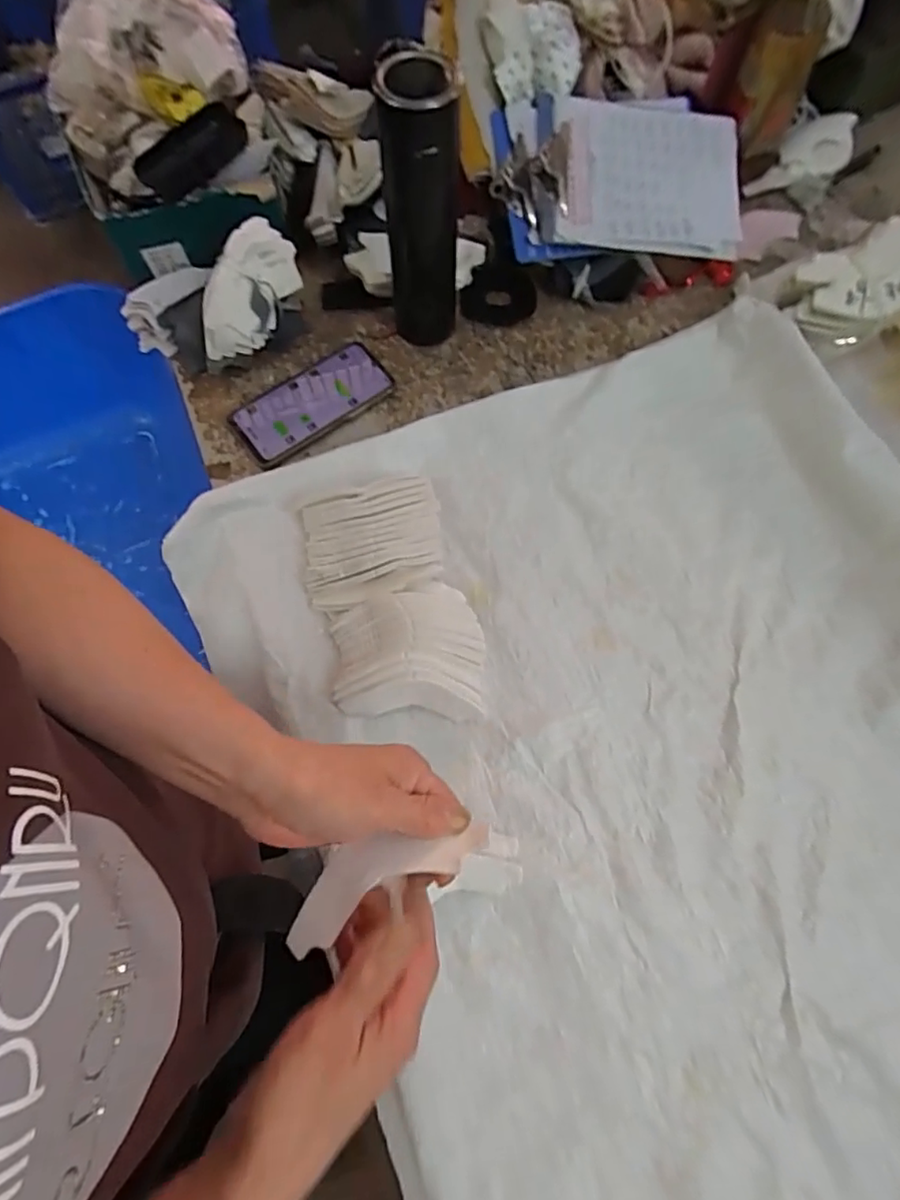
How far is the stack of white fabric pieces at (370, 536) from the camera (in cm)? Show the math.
Edge pixels: (305, 563), (440, 522)
True size across the view ≈ 12.5 cm
Size in the image = √((440 − 305)² + (563 − 522)²) = 141 px
Focal length ≈ 570 px
Depth = focal length × true size / size in the image = 570 × 12.5 / 141 = 50.5 cm
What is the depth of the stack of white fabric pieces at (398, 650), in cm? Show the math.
Edge pixels: (335, 650), (486, 650)
True size across the view ≈ 12.8 cm
Size in the image = 486 − 335 = 151 px
Depth = focal length × true size / size in the image = 570 × 12.8 / 151 = 48.3 cm
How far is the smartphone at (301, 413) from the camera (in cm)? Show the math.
Edge pixels: (247, 446), (379, 362)
True size across the view ≈ 16.0 cm
Size in the image = √((379 − 247)² + (446 − 362)²) = 156 px
Depth = focal length × true size / size in the image = 570 × 16.0 / 156 = 58.5 cm
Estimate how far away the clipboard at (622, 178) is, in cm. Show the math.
Edge pixels: (512, 139), (738, 160)
True size across the view ≈ 23.8 cm
Size in the image = √((738 − 512)² + (160 − 139)²) = 227 px
Depth = focal length × true size / size in the image = 570 × 23.8 / 227 = 59.8 cm
